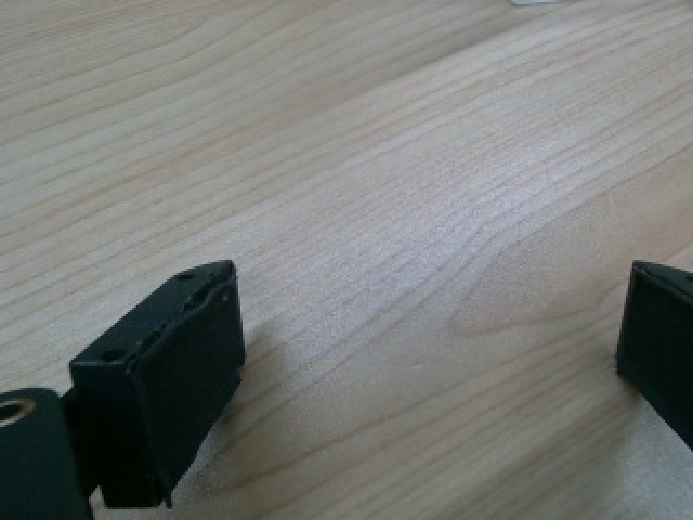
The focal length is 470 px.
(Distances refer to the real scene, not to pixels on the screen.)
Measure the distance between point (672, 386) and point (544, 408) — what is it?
2.7cm

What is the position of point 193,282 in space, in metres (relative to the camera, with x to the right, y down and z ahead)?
(-0.026, 0.004, 0.083)

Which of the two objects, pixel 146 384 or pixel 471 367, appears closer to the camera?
pixel 146 384

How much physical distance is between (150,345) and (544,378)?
77 mm

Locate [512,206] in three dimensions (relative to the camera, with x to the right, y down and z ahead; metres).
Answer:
(0.043, -0.014, 0.118)

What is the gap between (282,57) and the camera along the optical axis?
149mm

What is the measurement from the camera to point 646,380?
0.079m

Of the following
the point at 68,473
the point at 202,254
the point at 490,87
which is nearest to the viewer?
the point at 68,473

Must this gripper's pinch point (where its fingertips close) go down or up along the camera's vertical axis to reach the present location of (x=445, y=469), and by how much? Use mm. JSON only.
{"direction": "down", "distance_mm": 33}

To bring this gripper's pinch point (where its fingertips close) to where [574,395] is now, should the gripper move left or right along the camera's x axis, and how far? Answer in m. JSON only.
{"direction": "right", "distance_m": 0.029}

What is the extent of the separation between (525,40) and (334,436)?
13.3 cm

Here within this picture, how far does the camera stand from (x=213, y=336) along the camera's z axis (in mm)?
81

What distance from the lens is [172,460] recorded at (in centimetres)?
7.0

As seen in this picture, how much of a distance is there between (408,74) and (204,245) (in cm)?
7.9

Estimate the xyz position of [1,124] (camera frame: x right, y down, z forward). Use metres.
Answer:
(-0.098, -0.039, 0.142)

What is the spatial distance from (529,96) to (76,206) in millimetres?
128

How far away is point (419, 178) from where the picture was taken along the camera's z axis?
0.124m

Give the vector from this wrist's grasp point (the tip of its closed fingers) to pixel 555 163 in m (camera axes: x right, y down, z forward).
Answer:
(0.038, -0.034, 0.011)

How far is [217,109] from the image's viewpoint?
14.0 cm

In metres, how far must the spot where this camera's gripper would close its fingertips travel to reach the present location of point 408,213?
0.021

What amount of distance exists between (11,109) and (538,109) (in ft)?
0.503

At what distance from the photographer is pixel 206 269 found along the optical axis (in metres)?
0.088

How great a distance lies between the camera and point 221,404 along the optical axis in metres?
0.089

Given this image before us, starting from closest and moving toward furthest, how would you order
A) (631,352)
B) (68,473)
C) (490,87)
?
(68,473) → (631,352) → (490,87)

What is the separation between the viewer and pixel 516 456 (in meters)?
0.090

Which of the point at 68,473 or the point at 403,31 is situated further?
the point at 403,31
